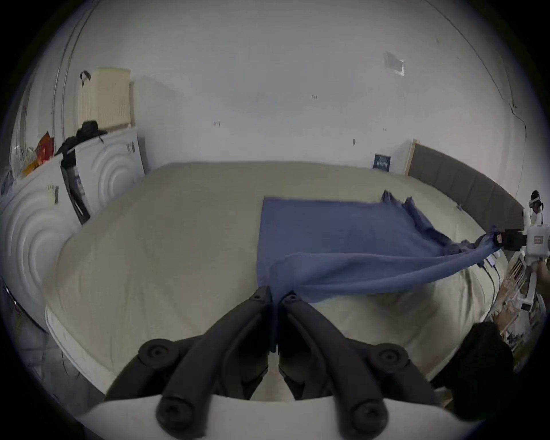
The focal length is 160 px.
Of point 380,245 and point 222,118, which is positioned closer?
point 380,245

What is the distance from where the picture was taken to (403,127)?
0.93 metres

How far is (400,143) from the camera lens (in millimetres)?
1007

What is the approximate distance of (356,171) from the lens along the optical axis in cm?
94.5

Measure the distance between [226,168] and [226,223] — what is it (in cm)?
55.2

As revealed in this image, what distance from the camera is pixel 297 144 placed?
1027mm

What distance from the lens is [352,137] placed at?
100.1 cm

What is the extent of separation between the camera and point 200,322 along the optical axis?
0.20 m

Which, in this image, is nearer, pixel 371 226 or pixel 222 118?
pixel 371 226

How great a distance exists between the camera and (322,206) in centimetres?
48.2

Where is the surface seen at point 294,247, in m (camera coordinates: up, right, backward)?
(-0.056, 0.040, -0.339)

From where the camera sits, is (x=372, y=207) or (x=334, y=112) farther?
(x=334, y=112)

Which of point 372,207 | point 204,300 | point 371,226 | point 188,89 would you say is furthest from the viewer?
point 188,89

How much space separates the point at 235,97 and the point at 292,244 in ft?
3.30

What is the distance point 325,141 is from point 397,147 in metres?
0.69

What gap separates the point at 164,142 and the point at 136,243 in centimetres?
99.0

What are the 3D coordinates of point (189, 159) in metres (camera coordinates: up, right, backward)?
(0.446, -0.620, -1.023)

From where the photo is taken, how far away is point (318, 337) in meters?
0.06

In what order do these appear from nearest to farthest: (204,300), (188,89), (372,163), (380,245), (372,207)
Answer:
(204,300) < (380,245) < (372,207) < (188,89) < (372,163)

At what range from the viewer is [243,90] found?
79.8cm

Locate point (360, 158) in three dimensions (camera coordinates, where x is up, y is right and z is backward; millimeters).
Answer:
(482, 664, -1095)

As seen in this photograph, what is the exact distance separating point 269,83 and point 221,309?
115.0 centimetres

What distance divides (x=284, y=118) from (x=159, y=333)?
3.793 feet
